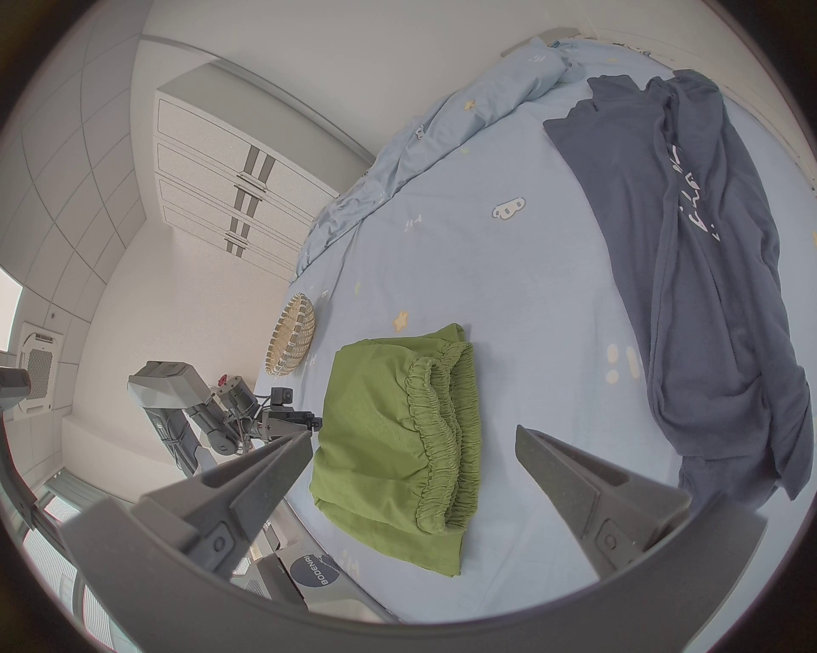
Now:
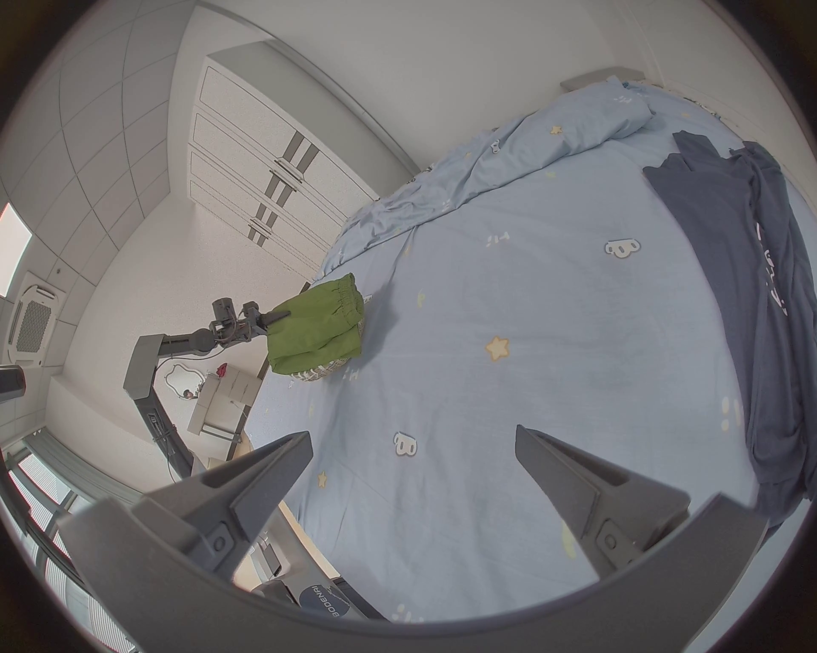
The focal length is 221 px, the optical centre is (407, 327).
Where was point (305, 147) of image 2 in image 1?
[262, 158]
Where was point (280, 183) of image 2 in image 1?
[246, 195]
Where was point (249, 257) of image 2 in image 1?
[231, 269]
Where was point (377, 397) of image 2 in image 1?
[326, 376]
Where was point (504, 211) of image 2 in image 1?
[422, 194]
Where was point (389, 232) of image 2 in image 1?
[343, 229]
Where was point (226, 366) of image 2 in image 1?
[226, 377]
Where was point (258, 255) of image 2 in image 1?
[239, 265]
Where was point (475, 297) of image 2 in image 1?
[391, 279]
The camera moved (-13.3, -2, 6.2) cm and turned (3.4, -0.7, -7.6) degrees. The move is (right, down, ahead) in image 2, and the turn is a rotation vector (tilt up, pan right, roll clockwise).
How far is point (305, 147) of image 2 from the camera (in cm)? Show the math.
Match in image 1: (262, 158)
Lens distortion: too large to triangulate
Estimated depth: about 99.7 cm
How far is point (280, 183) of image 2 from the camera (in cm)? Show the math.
Match in image 1: (246, 195)
Lens distortion: too large to triangulate
Estimated depth: about 126.0 cm
